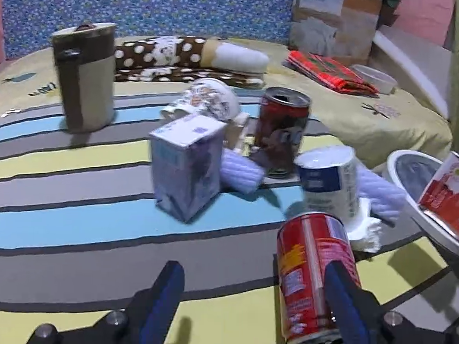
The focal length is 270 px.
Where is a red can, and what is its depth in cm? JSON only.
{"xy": [283, 112], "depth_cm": 23.6}
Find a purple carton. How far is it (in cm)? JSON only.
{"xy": [185, 147], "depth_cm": 17.0}
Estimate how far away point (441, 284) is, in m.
0.201
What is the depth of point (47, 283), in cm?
14.1
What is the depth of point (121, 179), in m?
0.239
